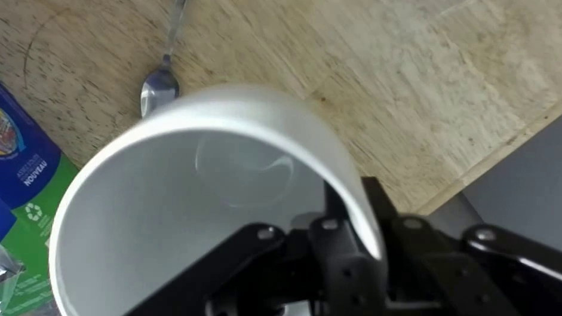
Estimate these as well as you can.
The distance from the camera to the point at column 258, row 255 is 11.1 cm.
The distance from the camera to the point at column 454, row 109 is 32.3 cm.
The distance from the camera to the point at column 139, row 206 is 18.2 cm.
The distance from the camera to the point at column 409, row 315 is 9.4 cm.
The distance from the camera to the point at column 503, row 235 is 12.1 cm.
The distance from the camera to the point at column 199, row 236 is 21.2 cm.
